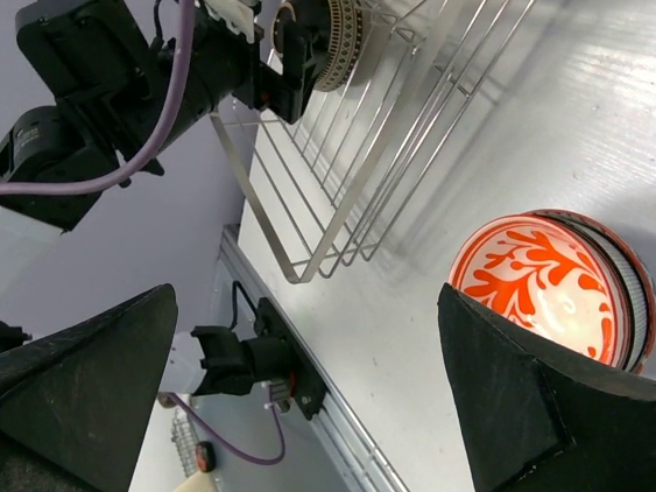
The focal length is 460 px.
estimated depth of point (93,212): 725 mm
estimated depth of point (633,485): 59 mm
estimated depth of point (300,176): 624 mm
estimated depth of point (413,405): 468 mm
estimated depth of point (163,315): 137 mm
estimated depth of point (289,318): 679 mm
